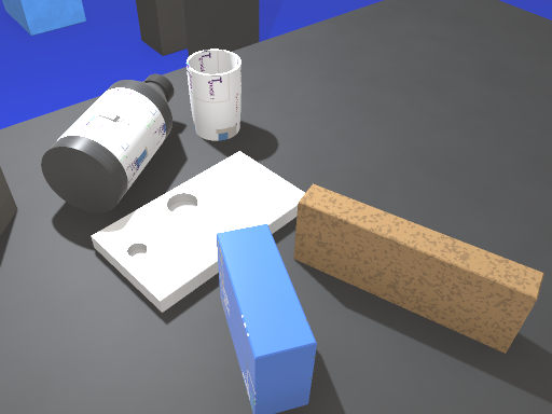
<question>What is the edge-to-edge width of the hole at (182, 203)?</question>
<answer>1.0 inches</answer>
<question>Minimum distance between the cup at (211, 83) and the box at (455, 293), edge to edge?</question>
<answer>5.9 inches</answer>
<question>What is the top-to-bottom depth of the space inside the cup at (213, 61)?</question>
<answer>2.6 inches</answer>
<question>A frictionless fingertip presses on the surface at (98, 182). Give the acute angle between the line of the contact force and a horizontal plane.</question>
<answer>0 deg</answer>
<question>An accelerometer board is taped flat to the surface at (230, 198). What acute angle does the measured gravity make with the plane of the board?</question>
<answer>90 deg</answer>
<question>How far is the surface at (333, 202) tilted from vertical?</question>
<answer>90 deg</answer>
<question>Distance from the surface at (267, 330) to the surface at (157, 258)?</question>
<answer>5.4 inches</answer>
